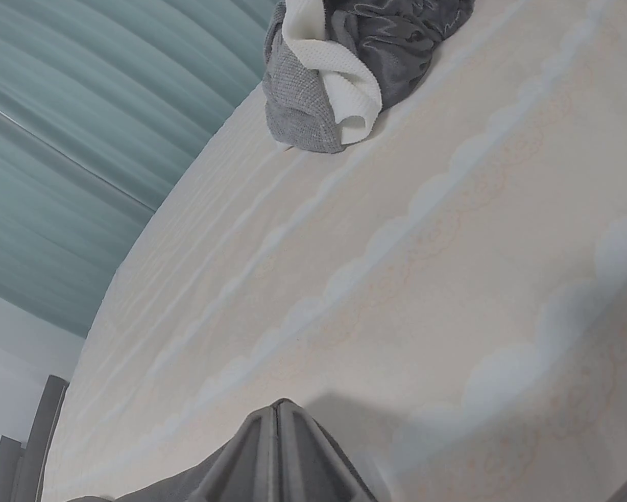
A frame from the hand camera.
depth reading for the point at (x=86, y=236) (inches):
54.6
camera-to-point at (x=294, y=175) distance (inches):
9.1
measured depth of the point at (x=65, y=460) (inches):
12.8
